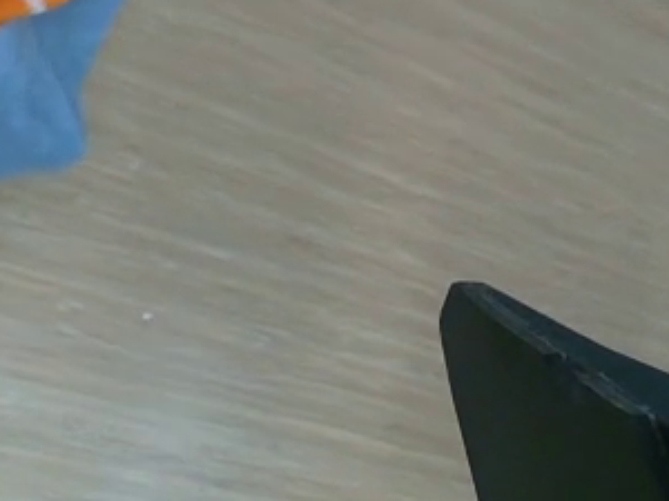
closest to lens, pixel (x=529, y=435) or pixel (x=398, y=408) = Pixel (x=529, y=435).
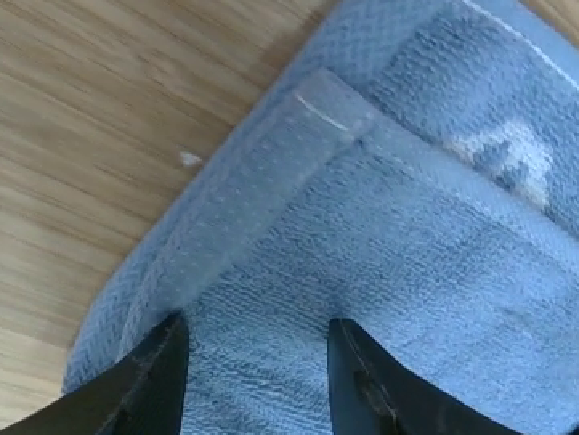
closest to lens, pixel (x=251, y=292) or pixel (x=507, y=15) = Pixel (x=507, y=15).
